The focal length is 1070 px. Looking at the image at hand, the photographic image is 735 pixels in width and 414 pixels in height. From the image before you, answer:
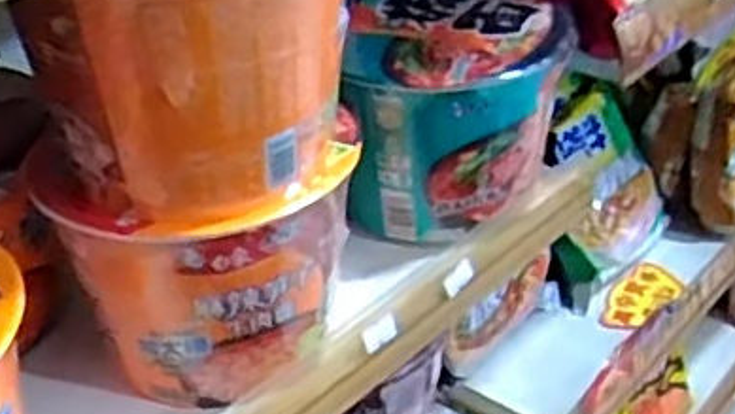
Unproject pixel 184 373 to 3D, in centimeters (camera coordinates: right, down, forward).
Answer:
(-8.2, 7.5, 47.6)

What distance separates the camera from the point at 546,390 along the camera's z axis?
787mm

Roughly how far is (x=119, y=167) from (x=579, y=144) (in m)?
0.548

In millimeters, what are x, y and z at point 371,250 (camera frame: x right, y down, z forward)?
(2, 24, 593)

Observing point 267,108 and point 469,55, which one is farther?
point 469,55

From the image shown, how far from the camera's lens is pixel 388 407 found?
1.899 feet

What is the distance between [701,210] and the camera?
913mm

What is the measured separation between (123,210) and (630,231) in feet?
1.845

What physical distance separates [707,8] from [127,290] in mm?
392

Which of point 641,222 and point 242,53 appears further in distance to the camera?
point 641,222

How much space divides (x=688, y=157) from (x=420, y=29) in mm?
417

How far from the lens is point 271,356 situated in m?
0.484

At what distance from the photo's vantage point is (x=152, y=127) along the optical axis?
0.392 meters

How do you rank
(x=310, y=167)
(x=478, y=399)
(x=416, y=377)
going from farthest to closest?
(x=478, y=399)
(x=416, y=377)
(x=310, y=167)

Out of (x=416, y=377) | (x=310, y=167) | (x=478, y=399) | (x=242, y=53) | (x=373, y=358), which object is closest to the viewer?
(x=242, y=53)

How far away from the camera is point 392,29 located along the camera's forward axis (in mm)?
577

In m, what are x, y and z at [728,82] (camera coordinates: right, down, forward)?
(0.297, -0.103, 0.884)

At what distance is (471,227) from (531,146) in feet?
0.175

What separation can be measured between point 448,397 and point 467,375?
0.101 ft

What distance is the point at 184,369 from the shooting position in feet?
1.556

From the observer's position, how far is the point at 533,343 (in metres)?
0.831

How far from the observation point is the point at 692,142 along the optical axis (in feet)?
2.983
